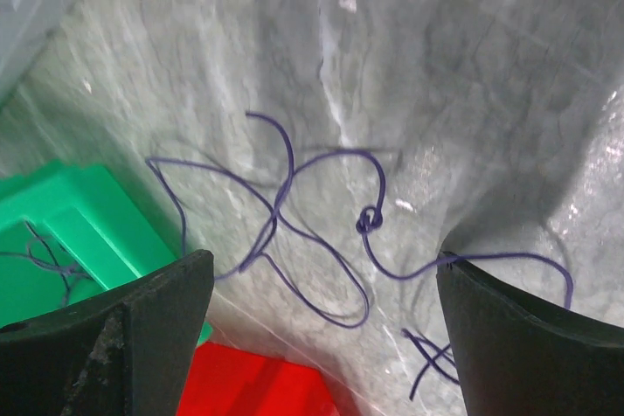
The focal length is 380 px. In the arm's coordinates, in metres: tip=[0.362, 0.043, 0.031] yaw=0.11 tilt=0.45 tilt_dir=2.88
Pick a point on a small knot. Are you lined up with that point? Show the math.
Small knot: at (370, 216)
Going straight down, the gripper lands at: (344, 223)
Gap right in the picture ≈ 0.012 m
Gap up in the picture ≈ 0.008 m
Picture right, in the arm's axes = (cos(yaw), sin(yaw)) = (cos(0.11), sin(0.11)) = (0.994, 0.110)
Picture up, in the arm's axes = (-sin(yaw), cos(yaw)) = (-0.110, 0.994)
Move = gap right · picture right + gap up · picture up = 0.012 · (0.994, 0.110) + 0.008 · (-0.110, 0.994) = (0.011, 0.009) m
Target = tip + move = (0.362, 0.043) + (0.011, 0.009) = (0.373, 0.052) m
Distance to move = √(0.011² + 0.009²) = 0.014 m
Lined up (within 0.02 m)? 0.014 < 0.02, so yes
